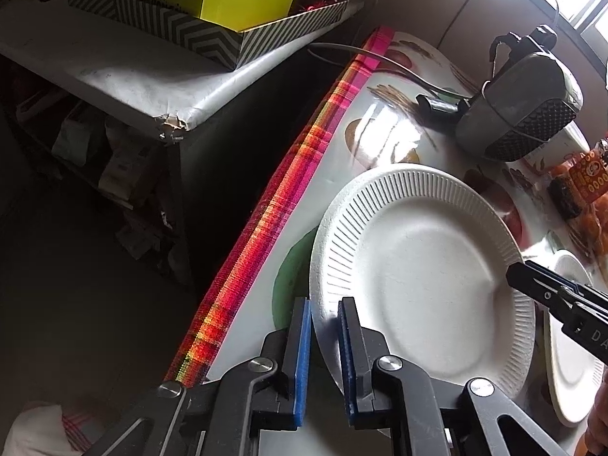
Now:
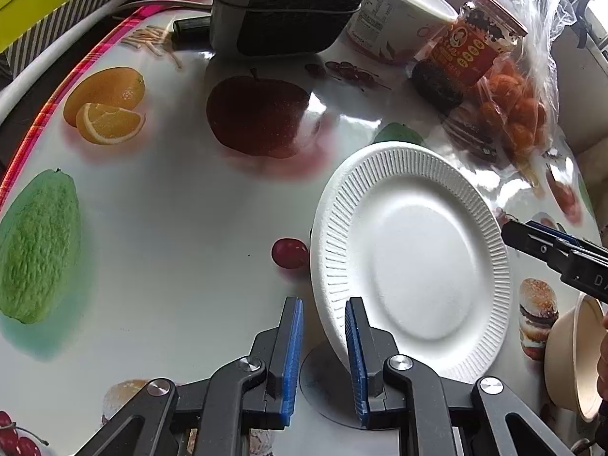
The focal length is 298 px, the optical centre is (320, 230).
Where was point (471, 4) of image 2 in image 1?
[605, 144]
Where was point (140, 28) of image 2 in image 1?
[381, 83]
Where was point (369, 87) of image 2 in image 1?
[533, 196]
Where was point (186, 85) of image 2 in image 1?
[443, 165]
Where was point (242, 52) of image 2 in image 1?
[485, 153]
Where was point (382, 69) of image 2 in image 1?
[534, 178]
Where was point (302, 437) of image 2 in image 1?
hidden
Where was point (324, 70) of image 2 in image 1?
[511, 177]
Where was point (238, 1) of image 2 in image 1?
[510, 119]
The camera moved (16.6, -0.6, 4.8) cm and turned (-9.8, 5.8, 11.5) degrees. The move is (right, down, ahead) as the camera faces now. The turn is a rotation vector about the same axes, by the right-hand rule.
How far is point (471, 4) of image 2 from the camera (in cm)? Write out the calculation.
In image 1: (605, 144)
Lens distortion: too large to triangulate
Depth by eye ≈ 19.0 cm
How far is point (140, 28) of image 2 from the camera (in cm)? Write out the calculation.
In image 1: (381, 83)
Lens distortion: too large to triangulate
Depth by eye ≈ 18.8 cm
